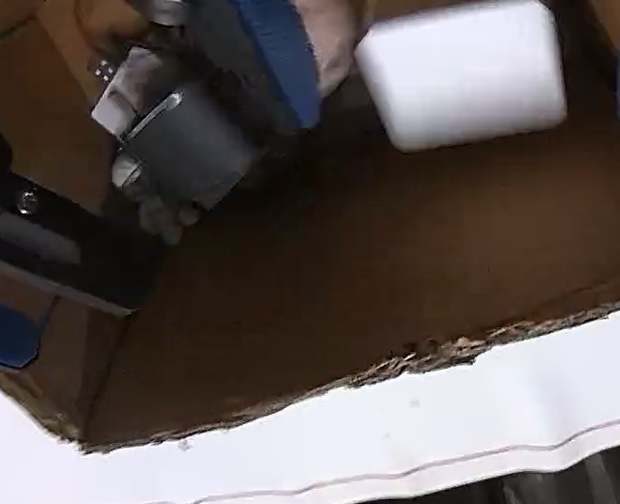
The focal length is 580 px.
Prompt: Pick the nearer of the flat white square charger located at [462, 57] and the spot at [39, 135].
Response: The flat white square charger located at [462, 57]

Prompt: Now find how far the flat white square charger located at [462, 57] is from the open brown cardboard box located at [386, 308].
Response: 3.1 in

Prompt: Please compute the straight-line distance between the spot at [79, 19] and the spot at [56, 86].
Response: 1.3 in

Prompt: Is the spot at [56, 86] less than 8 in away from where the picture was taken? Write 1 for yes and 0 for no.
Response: 0

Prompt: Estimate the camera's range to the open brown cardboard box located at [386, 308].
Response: 6.5 in

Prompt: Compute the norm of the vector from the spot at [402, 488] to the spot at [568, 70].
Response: 14.4 in

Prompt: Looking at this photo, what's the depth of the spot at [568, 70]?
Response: 8.2 in

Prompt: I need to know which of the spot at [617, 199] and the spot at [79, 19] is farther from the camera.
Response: The spot at [79, 19]

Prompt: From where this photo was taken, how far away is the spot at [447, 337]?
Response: 5.7 in

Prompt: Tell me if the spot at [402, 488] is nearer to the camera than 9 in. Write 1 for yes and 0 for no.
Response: 0

